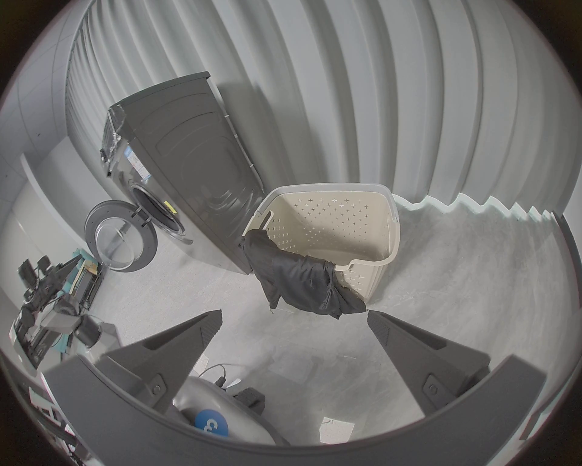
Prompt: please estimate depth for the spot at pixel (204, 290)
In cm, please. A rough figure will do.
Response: approximately 80 cm

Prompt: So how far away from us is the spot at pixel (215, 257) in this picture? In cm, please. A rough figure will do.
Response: approximately 70 cm

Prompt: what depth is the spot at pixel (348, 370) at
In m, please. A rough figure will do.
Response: approximately 0.39 m

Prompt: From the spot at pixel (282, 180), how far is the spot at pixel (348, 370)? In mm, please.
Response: approximately 943 mm

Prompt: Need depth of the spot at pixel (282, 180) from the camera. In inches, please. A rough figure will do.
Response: approximately 36 in

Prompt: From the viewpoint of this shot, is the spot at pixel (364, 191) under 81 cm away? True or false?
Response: true

